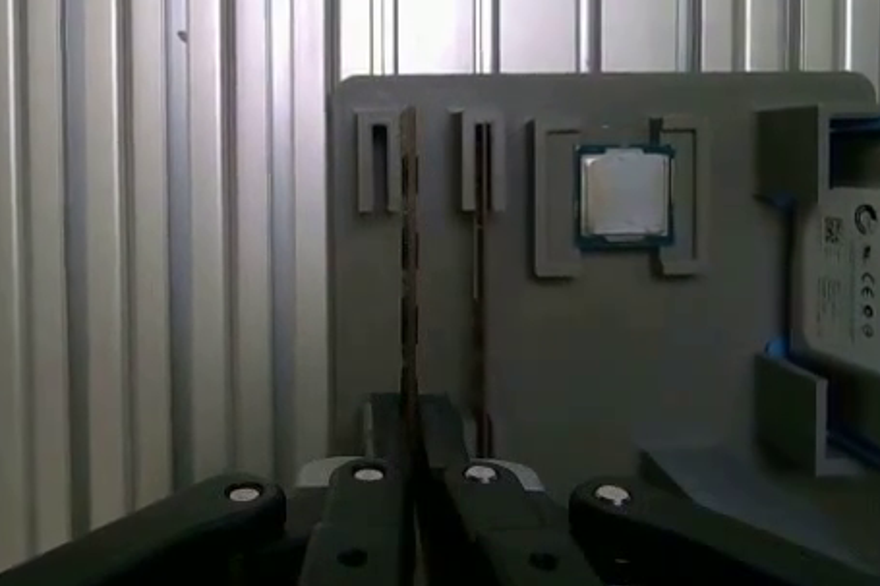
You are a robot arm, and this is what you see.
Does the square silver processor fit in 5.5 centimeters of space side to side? Yes.
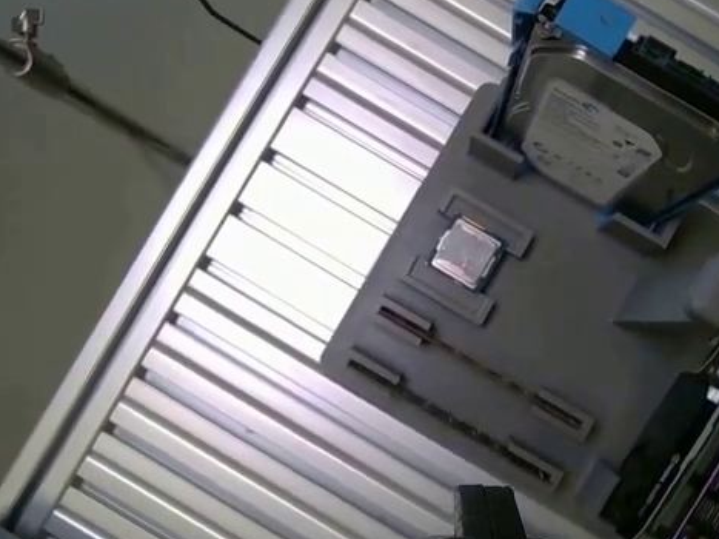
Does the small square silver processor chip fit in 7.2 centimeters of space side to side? Yes.
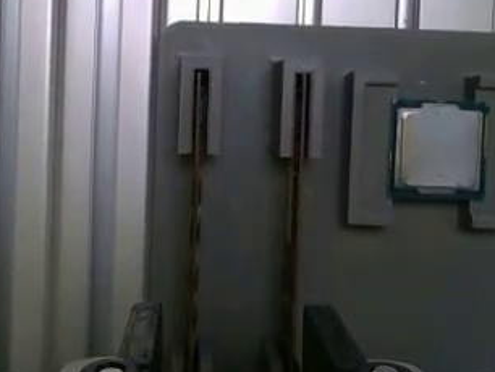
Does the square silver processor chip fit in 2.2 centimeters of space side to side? No.
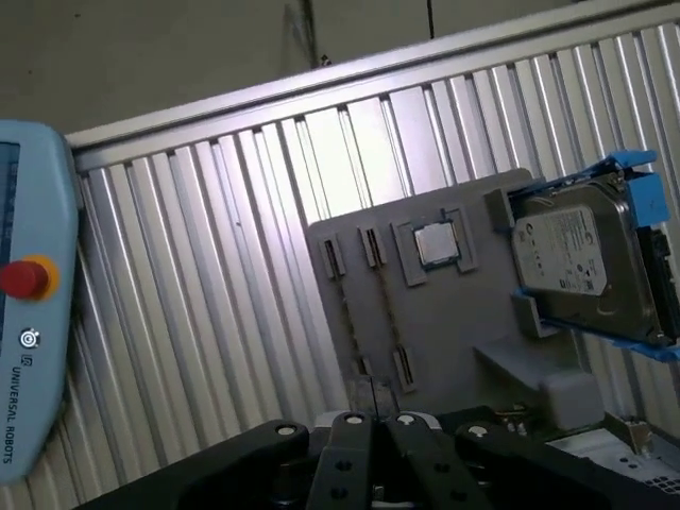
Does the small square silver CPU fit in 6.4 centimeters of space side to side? Yes.
